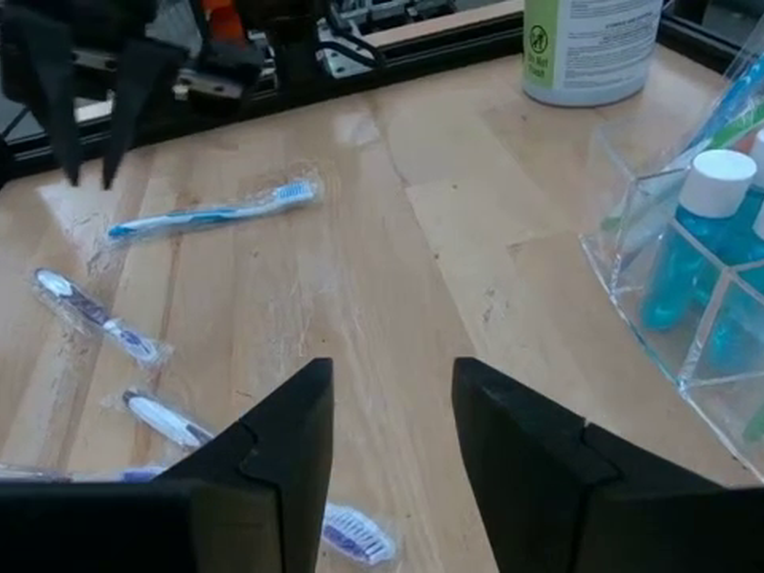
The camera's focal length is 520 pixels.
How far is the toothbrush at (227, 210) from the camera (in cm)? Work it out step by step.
Real size ≈ 17.9 cm
Opposite edges: (116, 238), (313, 190)
Size in pixels = √((313 - 116)² + (238 - 190)²) = 203 px
Distance = focal length · real size / size in pixels = 520 · 17.9 / 203 = 45.9 cm
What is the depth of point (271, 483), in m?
0.058
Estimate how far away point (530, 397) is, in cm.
8.5
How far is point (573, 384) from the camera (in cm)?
25.9
